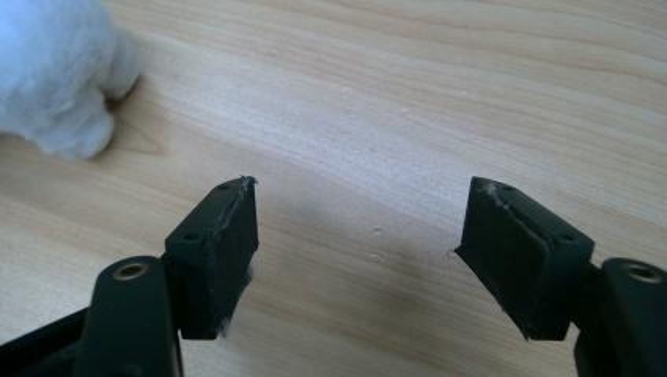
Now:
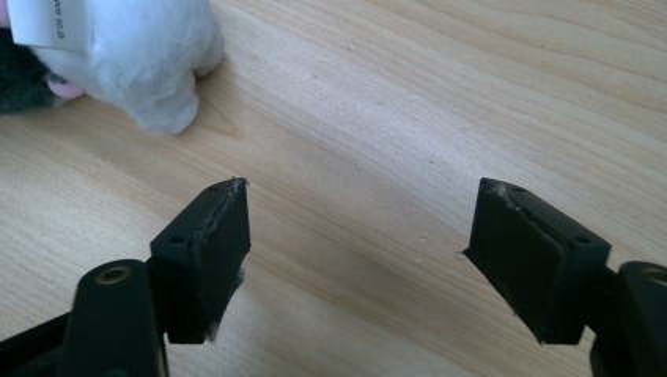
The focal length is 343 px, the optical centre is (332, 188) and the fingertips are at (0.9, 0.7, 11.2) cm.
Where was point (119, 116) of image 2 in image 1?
[23, 148]
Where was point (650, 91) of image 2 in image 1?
[581, 53]
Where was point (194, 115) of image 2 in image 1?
[109, 136]
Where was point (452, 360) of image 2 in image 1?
[432, 365]
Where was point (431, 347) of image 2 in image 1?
[406, 353]
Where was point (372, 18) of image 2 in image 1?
[291, 23]
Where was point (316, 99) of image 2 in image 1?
[243, 106]
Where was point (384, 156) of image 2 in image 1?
[322, 151]
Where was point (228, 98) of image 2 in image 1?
[151, 117]
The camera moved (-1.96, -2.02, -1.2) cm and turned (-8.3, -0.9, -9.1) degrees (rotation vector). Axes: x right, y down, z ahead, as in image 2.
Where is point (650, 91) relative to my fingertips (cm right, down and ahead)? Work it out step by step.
In image 1: (581, 53)
Lens distortion: small
Corrected for the turn = (581, 53) rotated by (8.3, 0.9, 9.1) degrees = (629, 36)
Parallax in y = 36 − 91 = -55 px
Pixels from centre = 36 − 188 = -152 px
Depth = (focal length × move down − pixels from centre × move ahead) ÷ parallax = (343 × (-2.02) − (-152) × (-1.2)) ÷ (-55) = (-692.86 − 182.4) ÷ (-55) = -875.26 ÷ (-55) = 15.9 cm
Right of the camera = (x − centre x) × depth ÷ focal length = (650 − 332) × 15.9 ÷ 343 = 14.7 cm
Down from the camera = (y − centre y) × depth ÷ focal length = (91 − 188) × 15.9 ÷ 343 = -4.5 cm
From the fingertips = (right, down, depth) − fingertips = (14.7, -4.5, 15.9) − (0.9, 0.7, 11.2) = (13.8, -5.2, 4.7) cm
Between the fingers? no
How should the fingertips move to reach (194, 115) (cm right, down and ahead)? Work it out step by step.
In image 1: (109, 136)
Lens distortion: small
Corrected for the turn = (109, 136) rotated by (8.3, 0.9, 9.1) degrees = (123, 49)
Parallax in x = 123 − 194 = -71 px
Pixels from centre = 123 − 332 = -209 px
Depth = (focal length × move right − pixels from centre × move ahead) ÷ parallax = (343 × (-1.96) − (-209) × (-1.2)) ÷ (-71) = (-672.28 − 250.8) ÷ (-71) = -923.08 ÷ (-71) = 13.0 cm
Right of the camera = (x − centre x) × depth ÷ focal length = (194 − 332) × 13.0 ÷ 343 = -5.2 cm
Down from the camera = (y − centre y) × depth ÷ focal length = (115 − 188) × 13.0 ÷ 343 = -2.8 cm
From the fingertips = (right, down, depth) − fingertips = (-5.2, -2.8, 13.0) − (0.9, 0.7, 11.2) = (-6.1, -3.5, 1.8) cm
Between the fingers? no
